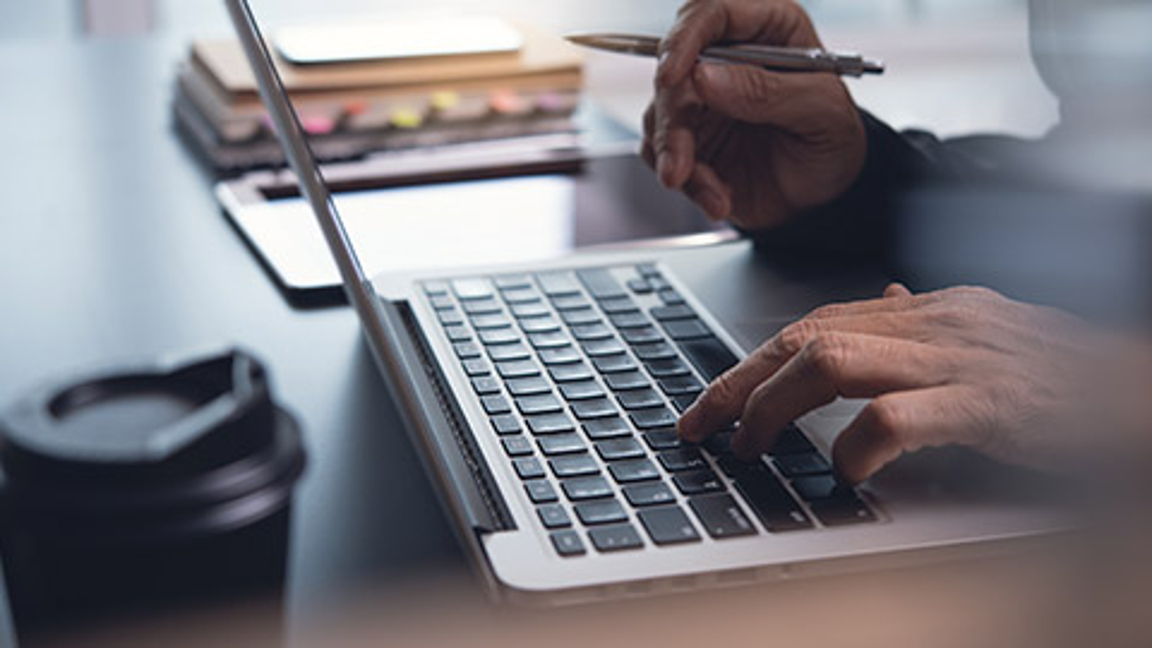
The estimated depth of the stack of book @ column 375, row 102 from the camera is 113.2 centimeters.
The smartphone @ column 397, row 39 lies at roughly 117.6 centimeters from the camera.
The 3D distance between the spot at column 738, row 298 and the pen @ column 745, row 54 comes to 13.4 centimeters.
Of the laptop key @ column 771, row 500 and the spot at column 738, row 298, the one in front from the camera's view is the laptop key @ column 771, row 500.
A string stretched from the smartphone @ column 397, row 39 to the stack of book @ column 375, row 102 would measure 6.0 centimeters.
